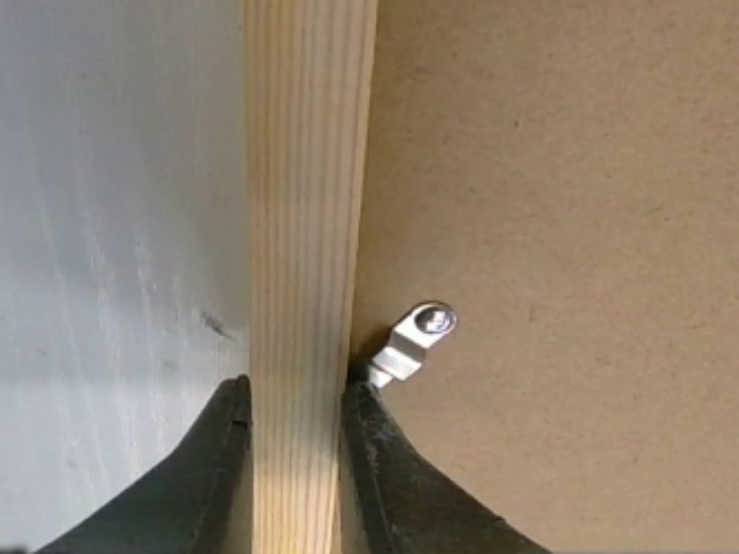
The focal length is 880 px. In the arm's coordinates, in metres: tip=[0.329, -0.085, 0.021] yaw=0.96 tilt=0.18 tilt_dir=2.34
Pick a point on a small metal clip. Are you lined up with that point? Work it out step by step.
Small metal clip: at (412, 343)
Going straight down, the gripper lands at: (299, 355)
Error right in the picture ~ 0.021 m
Error up in the picture ~ -0.002 m
Picture right, in the arm's axes = (cos(yaw), sin(yaw)) = (cos(0.96), sin(0.96)) = (0.574, 0.819)
Picture up, in the arm's axes = (-sin(yaw), cos(yaw)) = (-0.819, 0.574)
Move = error right * picture right + error up * picture up = 0.021 * (0.574, 0.819) + (-0.002) * (-0.819, 0.574) = (0.014, 0.016) m
Target = tip + move = (0.329, -0.085) + (0.014, 0.016) = (0.343, -0.069) m
Distance to move = sqrt(0.014**2 + 0.016**2) = 0.021 m
Lined up (within 0.02 m)? 0.021 >= 0.02, so no
